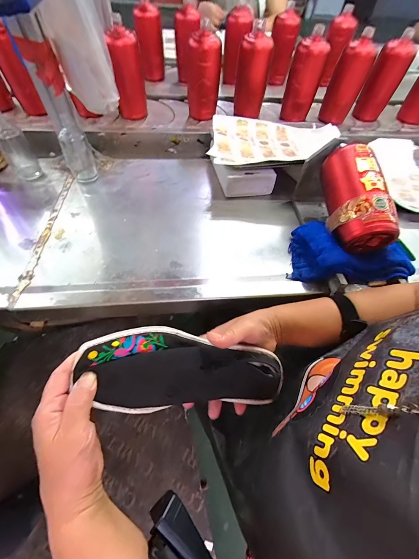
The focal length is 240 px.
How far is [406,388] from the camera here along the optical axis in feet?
0.577

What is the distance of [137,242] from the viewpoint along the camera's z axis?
0.445 m

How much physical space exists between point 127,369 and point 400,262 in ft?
1.339

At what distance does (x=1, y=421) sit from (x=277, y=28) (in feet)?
5.206

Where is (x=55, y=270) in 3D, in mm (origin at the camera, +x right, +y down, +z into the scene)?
(-245, -14, 387)

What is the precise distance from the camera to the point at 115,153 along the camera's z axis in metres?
0.641

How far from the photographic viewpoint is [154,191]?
0.533 m

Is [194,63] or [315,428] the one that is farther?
[194,63]

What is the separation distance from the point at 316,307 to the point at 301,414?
0.151 meters

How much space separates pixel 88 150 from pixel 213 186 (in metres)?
0.281

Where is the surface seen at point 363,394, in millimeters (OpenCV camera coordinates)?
(124, 93, 195)

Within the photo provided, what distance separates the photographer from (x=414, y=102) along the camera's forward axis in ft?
2.412

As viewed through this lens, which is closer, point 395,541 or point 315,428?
point 395,541

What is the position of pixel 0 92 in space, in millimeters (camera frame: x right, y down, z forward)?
(-535, -479, 621)

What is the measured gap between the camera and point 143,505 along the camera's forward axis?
68.4cm

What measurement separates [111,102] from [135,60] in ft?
0.823

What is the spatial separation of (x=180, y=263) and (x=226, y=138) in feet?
1.069

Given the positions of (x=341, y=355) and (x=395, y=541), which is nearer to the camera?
(x=395, y=541)

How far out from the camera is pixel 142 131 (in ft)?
1.999

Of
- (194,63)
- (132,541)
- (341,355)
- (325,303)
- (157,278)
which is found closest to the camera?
(132,541)

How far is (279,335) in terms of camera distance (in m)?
0.333

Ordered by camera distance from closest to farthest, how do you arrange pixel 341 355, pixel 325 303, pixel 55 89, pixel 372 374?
pixel 372 374, pixel 341 355, pixel 325 303, pixel 55 89

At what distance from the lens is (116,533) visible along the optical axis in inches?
8.57
